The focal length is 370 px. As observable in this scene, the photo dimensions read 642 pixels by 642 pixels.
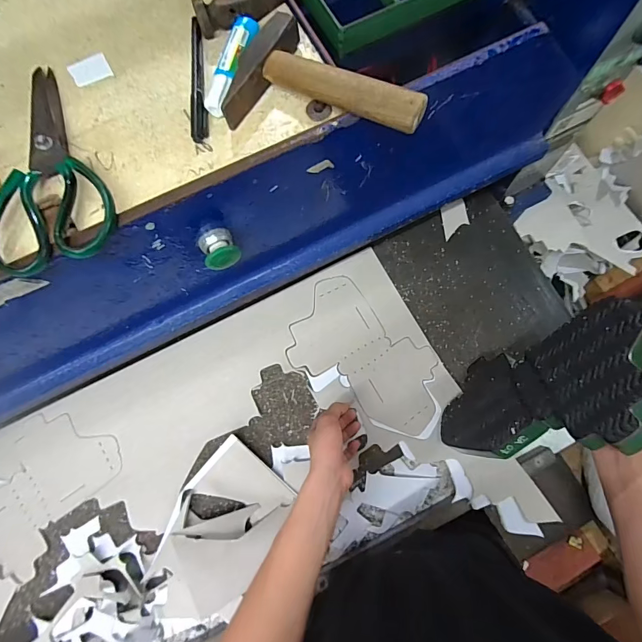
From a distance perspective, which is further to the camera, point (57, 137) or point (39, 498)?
point (39, 498)

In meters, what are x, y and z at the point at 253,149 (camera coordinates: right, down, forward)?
(-0.061, -0.156, 0.348)

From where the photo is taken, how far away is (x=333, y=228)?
51.3cm

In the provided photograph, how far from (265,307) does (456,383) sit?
334 mm

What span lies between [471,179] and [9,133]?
534 mm

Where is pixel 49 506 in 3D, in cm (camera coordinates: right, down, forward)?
(-40.9, 28.2, 56.9)

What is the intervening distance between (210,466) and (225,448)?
3.6 cm

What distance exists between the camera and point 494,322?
61.6 cm

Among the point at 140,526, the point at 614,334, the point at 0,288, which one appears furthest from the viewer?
the point at 140,526

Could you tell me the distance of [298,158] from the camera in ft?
1.153

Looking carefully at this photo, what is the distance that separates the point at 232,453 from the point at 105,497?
20.6 centimetres

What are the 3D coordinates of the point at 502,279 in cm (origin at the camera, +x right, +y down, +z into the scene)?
(31.4, -7.1, 63.8)

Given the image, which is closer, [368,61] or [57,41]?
[57,41]

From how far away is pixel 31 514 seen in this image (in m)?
0.565

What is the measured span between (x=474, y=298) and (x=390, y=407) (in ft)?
0.772

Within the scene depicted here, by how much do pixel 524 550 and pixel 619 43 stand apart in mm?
1381

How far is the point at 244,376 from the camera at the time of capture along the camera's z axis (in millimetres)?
612

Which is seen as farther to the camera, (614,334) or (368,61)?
(368,61)

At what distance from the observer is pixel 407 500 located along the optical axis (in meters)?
0.576

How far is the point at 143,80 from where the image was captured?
37.2 cm

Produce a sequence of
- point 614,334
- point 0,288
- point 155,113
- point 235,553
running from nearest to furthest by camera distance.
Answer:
1. point 0,288
2. point 155,113
3. point 614,334
4. point 235,553

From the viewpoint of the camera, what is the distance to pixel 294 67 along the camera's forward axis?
1.089 ft

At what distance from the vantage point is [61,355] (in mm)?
479
